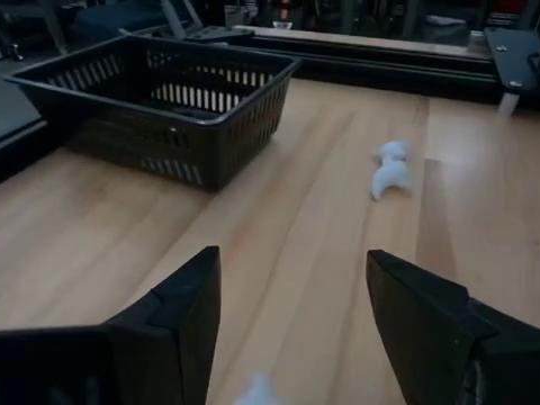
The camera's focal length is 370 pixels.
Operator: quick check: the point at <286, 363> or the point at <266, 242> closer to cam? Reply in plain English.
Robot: The closer one is the point at <286, 363>.
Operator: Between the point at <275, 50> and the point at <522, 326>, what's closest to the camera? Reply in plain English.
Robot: Pretty sure it's the point at <522, 326>.
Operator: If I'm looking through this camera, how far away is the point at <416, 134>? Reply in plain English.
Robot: Estimated at 11 inches.
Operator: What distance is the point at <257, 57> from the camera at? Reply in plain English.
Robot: Looks like 10 inches.
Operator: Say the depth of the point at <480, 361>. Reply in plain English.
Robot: Roughly 2 inches.
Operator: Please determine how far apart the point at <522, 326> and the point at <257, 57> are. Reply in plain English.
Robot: Somewhere around 9 inches.
